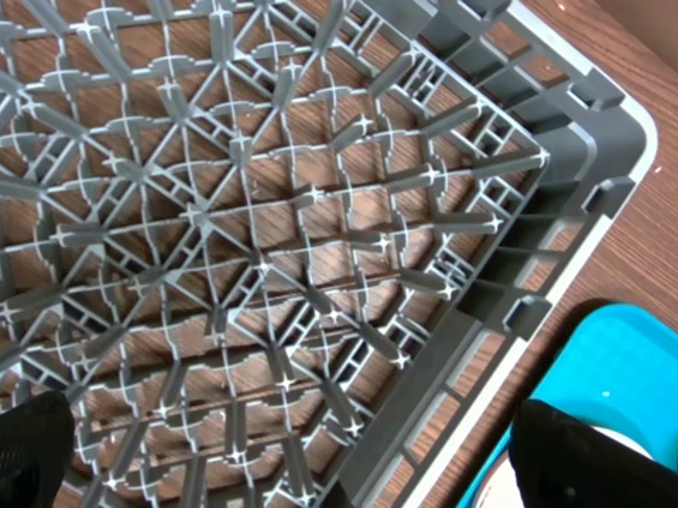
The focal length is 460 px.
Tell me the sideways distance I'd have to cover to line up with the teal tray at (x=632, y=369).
To line the gripper up with the teal tray at (x=632, y=369), it needs to move 30.7 centimetres right.

